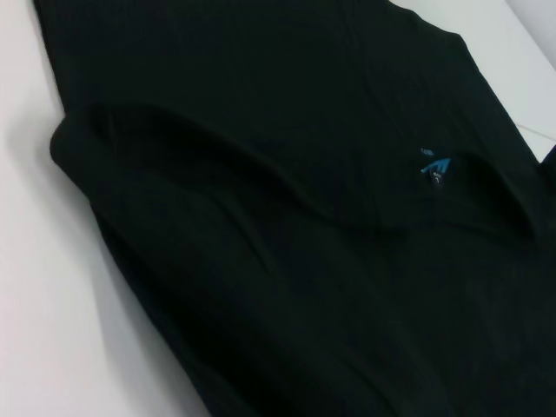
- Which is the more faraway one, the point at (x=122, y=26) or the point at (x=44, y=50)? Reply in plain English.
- Out of the point at (x=122, y=26) and the point at (x=44, y=50), the one further from the camera is the point at (x=122, y=26).
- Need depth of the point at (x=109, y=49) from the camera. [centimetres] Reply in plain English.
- The camera is separated from the point at (x=109, y=49) by 26.0 cm.
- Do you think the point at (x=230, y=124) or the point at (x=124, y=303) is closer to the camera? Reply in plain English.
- In the comparison between the point at (x=230, y=124) and the point at (x=124, y=303), the closer to the camera is the point at (x=124, y=303).
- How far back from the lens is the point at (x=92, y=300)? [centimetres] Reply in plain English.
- The estimated depth of the point at (x=92, y=300) from the camera is 18.5 cm.
